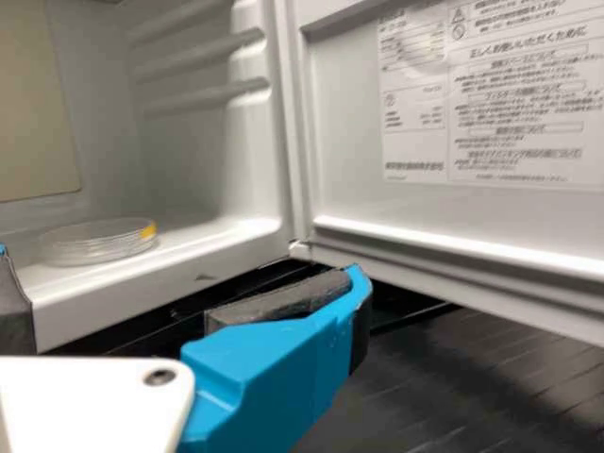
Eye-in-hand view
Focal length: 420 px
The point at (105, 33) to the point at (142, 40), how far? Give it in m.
0.052 meters
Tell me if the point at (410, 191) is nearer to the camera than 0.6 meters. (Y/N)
Y
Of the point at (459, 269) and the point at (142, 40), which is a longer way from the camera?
The point at (142, 40)
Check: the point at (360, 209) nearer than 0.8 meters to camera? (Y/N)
Y
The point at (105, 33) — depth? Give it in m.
0.539 meters
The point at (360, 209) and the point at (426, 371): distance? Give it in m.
0.135 meters
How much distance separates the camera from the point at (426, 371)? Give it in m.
0.283 meters
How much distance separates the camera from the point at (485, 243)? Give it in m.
0.265 meters
